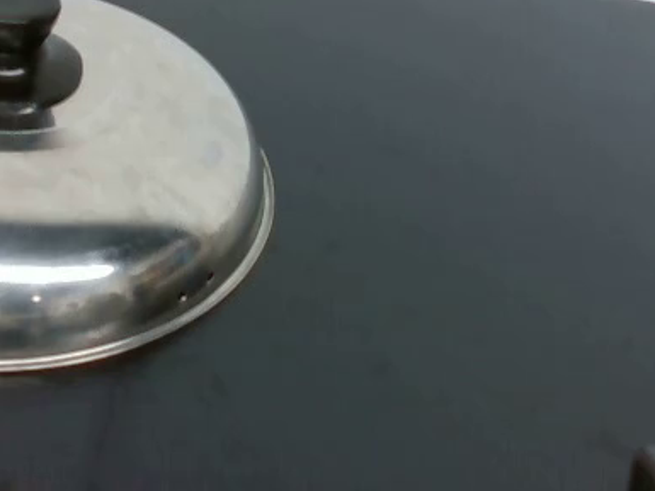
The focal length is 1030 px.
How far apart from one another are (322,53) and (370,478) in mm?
256

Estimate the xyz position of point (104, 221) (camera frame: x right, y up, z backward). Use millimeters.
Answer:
(-78, 8, -360)

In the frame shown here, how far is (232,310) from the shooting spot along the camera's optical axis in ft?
1.236

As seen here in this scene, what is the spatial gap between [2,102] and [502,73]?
0.275 metres

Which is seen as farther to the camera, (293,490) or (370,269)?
(370,269)

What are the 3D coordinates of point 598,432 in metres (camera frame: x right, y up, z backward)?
(0.096, -0.067, -0.374)

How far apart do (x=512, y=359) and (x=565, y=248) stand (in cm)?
7.8

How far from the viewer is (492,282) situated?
1.383 ft

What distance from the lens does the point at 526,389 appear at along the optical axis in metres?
0.381

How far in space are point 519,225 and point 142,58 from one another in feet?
0.593

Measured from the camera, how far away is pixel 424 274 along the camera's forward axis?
0.416 m

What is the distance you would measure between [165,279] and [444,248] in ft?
0.401

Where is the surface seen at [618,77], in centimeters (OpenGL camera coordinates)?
(15.9, 9.3, -57.5)

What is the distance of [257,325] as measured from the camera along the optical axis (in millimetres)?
374

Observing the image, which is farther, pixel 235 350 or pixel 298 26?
pixel 298 26

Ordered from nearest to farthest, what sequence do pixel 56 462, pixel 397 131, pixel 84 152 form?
pixel 56 462
pixel 84 152
pixel 397 131

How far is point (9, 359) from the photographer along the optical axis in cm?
33.6

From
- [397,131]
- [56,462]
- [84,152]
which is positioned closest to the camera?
[56,462]

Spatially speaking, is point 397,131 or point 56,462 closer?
point 56,462

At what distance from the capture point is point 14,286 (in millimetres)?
348

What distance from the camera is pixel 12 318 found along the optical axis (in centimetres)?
34.4

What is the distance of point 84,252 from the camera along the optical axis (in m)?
0.352

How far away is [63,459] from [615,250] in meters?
0.258
